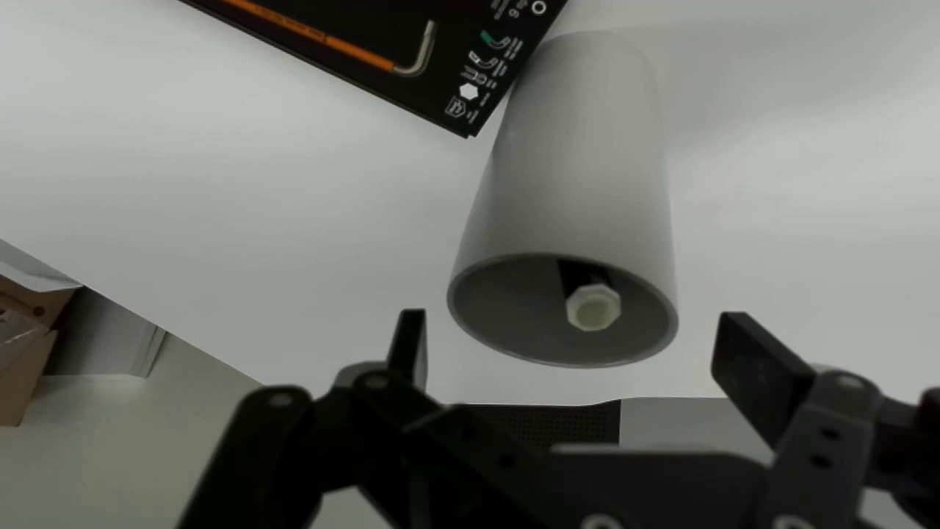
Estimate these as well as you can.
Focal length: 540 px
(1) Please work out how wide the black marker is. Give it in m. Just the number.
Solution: 0.014
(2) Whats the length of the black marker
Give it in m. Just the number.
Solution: 0.022
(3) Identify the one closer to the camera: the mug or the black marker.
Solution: black marker
